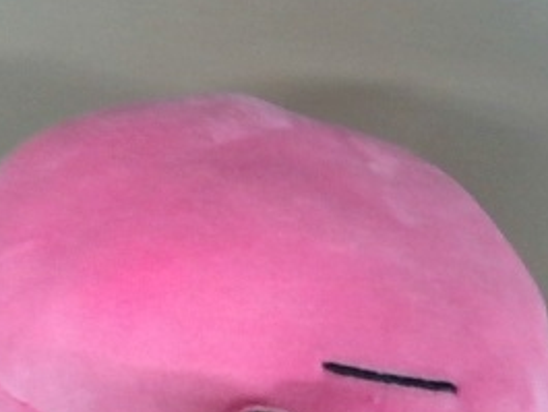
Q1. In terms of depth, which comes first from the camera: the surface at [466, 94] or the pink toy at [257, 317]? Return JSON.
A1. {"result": "pink toy at [257, 317]"}

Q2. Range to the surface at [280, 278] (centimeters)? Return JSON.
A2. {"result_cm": 18.4}

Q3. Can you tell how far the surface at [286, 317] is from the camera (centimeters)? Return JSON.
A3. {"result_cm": 17.9}

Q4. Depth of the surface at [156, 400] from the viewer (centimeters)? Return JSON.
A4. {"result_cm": 17.2}

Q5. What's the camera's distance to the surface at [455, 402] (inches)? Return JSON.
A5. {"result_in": 6.9}

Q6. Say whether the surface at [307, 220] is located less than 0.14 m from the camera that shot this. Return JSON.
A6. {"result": false}

